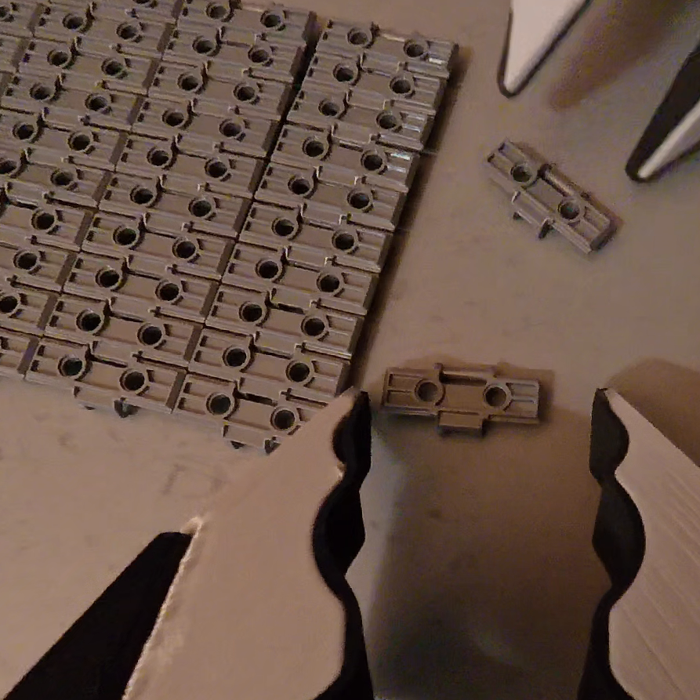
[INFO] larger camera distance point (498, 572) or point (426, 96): point (426, 96)
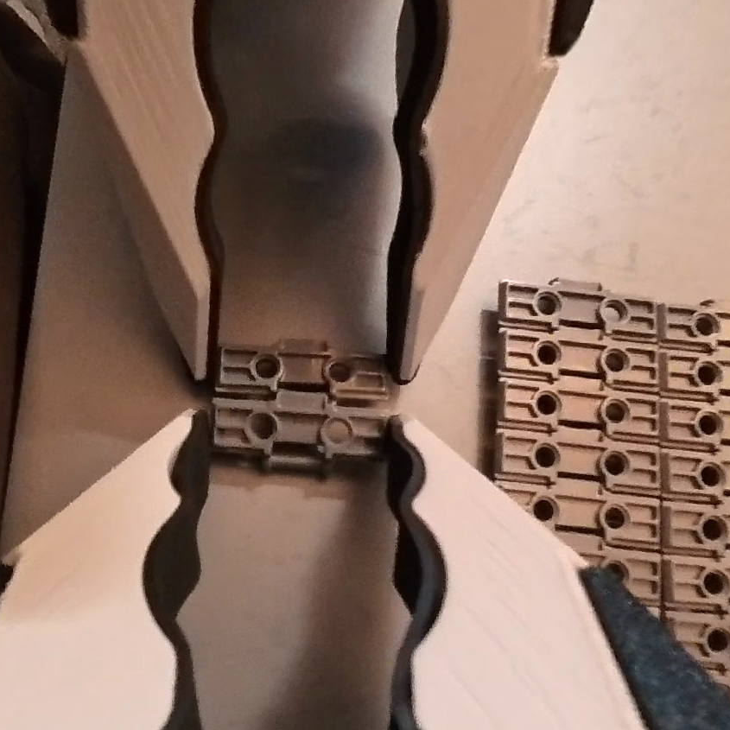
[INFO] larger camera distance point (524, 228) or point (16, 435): point (524, 228)
